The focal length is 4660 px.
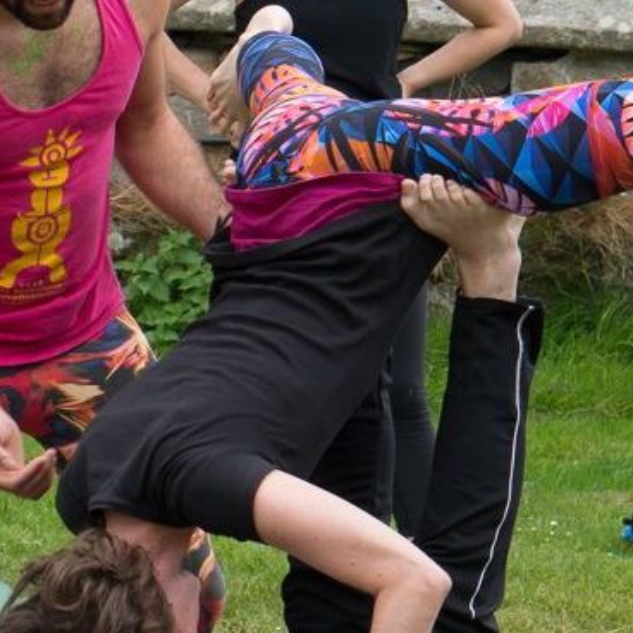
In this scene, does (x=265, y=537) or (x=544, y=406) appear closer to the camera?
(x=265, y=537)

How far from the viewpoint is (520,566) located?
1193cm

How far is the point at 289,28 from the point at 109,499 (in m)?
2.20

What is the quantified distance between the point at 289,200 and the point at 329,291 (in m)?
0.25

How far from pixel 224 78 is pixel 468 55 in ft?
12.7

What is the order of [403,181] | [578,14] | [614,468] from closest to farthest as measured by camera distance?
[403,181] → [614,468] → [578,14]

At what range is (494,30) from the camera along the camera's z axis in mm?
11845

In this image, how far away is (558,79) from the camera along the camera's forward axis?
16.7 m

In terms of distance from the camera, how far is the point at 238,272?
23.5ft

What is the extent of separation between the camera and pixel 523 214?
714 cm

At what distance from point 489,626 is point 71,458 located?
694 millimetres

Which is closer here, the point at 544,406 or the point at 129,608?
the point at 129,608

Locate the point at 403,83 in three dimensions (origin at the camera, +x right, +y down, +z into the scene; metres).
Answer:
(0.22, -0.58, 11.61)

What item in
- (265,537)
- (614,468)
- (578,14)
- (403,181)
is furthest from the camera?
(578,14)

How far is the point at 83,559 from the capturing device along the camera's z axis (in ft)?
20.1

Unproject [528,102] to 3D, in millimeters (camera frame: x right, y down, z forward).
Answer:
(323, -326, 7080)

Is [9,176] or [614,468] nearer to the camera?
[9,176]

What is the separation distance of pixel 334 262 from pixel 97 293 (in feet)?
2.39

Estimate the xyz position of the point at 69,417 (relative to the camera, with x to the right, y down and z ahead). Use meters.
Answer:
(-0.40, 0.16, 7.56)

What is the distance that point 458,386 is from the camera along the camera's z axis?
23.4 ft

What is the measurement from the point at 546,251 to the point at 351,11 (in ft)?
19.8

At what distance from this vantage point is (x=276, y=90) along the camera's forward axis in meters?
7.76

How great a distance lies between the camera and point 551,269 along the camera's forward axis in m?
16.7
